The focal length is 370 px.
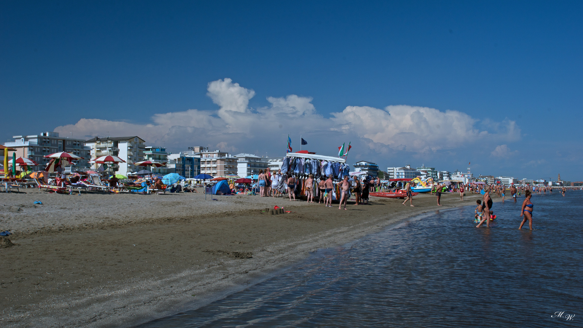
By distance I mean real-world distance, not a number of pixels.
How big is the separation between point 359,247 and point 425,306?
187 inches

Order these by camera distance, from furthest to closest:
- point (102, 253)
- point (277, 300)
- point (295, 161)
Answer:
point (295, 161)
point (102, 253)
point (277, 300)

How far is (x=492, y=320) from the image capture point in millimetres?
5227

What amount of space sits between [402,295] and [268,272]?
8.54 ft

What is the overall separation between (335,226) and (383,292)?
7671mm

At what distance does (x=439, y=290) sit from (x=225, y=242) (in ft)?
17.1

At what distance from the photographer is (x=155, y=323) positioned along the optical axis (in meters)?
4.65

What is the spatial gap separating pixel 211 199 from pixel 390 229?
993 centimetres

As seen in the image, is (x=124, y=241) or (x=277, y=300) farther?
(x=124, y=241)

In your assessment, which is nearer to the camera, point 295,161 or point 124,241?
point 124,241

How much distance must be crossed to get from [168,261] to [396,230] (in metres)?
9.63

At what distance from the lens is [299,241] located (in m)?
10.7

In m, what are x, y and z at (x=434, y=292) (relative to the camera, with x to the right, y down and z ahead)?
(2.49, 2.25, 6.39)

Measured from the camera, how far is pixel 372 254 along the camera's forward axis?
9.37 meters

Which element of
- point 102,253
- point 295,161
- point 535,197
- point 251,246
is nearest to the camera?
point 102,253

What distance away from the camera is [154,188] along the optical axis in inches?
904

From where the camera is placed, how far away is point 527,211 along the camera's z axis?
14.9 meters

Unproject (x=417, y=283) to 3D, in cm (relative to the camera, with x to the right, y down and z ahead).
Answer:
(240, 226, 694)

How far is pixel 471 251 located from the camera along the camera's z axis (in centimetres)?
1018

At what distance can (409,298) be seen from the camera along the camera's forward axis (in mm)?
6031

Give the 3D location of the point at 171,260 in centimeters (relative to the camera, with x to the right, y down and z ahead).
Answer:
(-242, 195, 741)

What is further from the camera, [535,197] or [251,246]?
[535,197]

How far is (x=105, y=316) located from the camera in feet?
15.4
